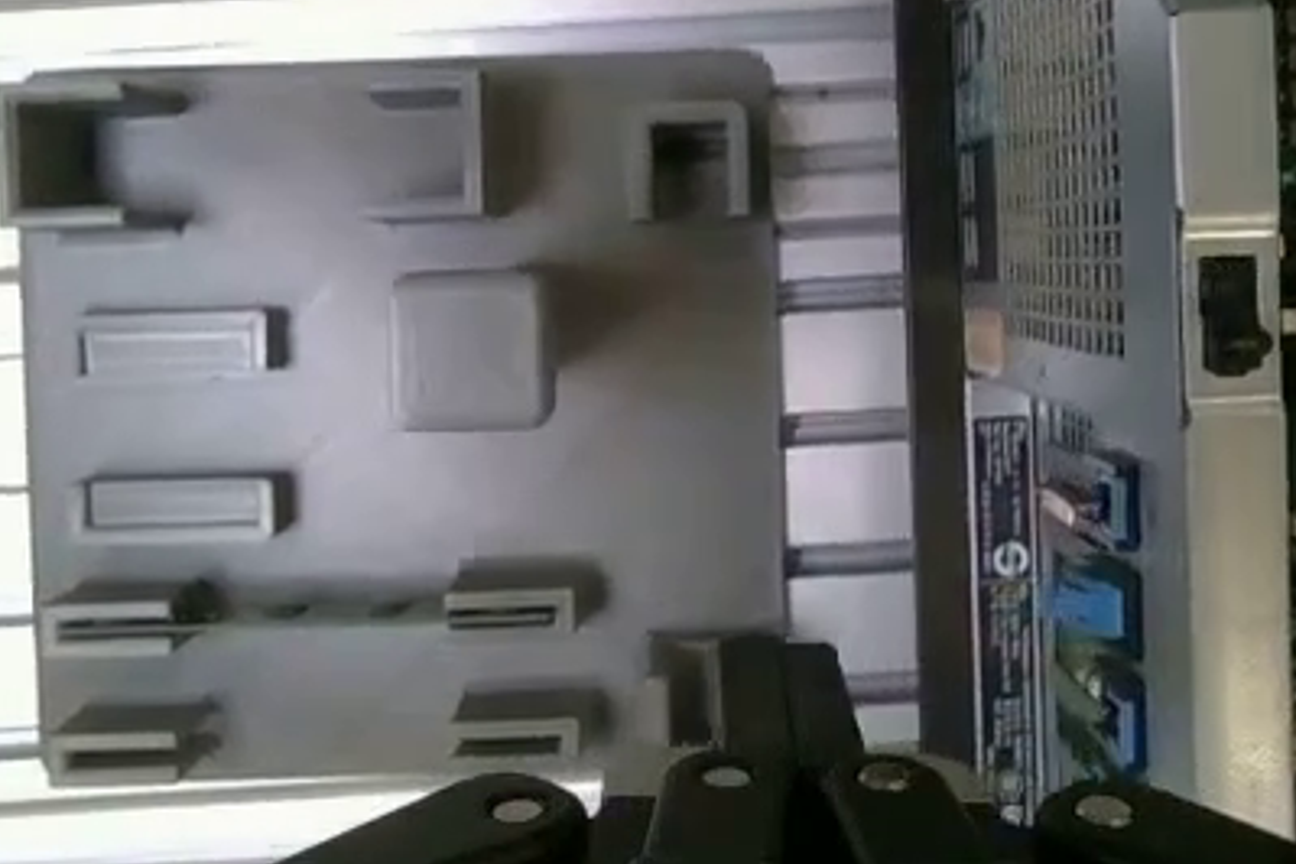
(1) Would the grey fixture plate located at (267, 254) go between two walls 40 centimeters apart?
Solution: Yep.
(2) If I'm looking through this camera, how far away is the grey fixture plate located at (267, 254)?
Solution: Approx. 37 centimeters.
